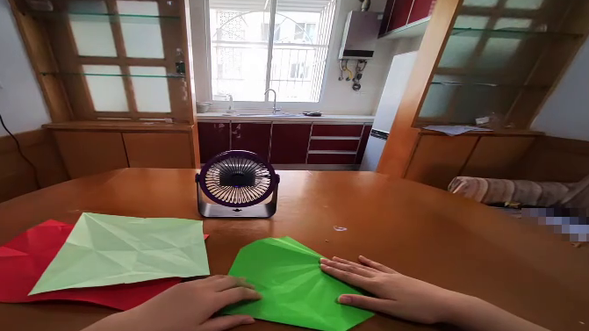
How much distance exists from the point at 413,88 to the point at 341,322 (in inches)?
83.37

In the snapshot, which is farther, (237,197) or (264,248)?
(237,197)

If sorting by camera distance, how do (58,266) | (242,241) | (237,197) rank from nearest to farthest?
1. (58,266)
2. (242,241)
3. (237,197)

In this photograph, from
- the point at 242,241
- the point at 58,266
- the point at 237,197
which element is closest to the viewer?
the point at 58,266

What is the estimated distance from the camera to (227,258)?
15.22 inches

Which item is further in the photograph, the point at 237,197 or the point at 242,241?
the point at 237,197

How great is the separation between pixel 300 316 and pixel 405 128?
206.5 centimetres

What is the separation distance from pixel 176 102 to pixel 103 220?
1735mm

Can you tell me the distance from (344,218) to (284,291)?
0.301m

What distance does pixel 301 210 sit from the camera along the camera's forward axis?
2.064ft

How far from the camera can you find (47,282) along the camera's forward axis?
27.5 centimetres

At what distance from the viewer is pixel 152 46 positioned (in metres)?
1.757

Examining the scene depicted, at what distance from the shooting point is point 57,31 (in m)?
1.608

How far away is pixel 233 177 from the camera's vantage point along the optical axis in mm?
546

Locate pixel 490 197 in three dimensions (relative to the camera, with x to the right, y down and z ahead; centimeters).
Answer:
(102.9, 25.0, 166.7)

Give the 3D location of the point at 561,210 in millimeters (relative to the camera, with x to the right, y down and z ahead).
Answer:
(1289, 318, 1573)

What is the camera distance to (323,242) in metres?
0.482

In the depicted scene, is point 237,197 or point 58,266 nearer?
point 58,266

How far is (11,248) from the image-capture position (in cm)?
34.6

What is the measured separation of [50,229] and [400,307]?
57.1 centimetres

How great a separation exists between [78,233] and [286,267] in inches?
13.27

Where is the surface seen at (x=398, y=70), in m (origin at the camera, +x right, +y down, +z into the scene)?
(0.873, -1.068, 2.922)

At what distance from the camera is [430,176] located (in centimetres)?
212.3
